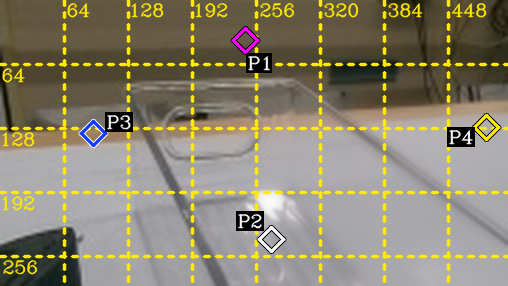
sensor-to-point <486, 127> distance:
52.7cm
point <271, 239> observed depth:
33.0cm
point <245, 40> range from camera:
160.1cm
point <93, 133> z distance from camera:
54.3cm
